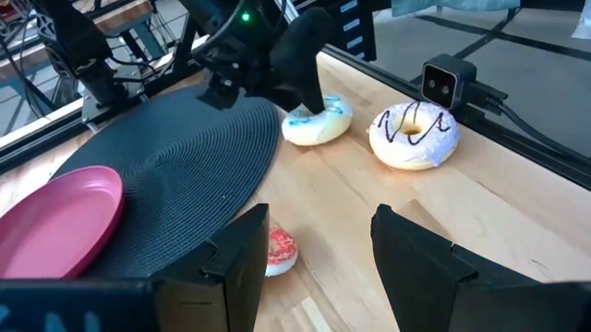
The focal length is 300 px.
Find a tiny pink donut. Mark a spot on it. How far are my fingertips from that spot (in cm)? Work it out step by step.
Where the fingertips would meet: at (325, 221), depth ≈ 11.0 cm
Tiny pink donut: at (279, 251), depth ≈ 25.1 cm
Ahead = object depth - fingertip depth = 25.1 - 11.0 = 14.1 cm
Right of the fingertips ≈ -2.6 cm
Down from the fingertips ≈ 5.0 cm
Distance = √(ahead² + right² + down²) = √(14.1² + (-2.6)² + 5.0²) = 15.2 cm
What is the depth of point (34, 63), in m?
1.373
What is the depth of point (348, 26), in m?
0.686
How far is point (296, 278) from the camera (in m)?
0.253
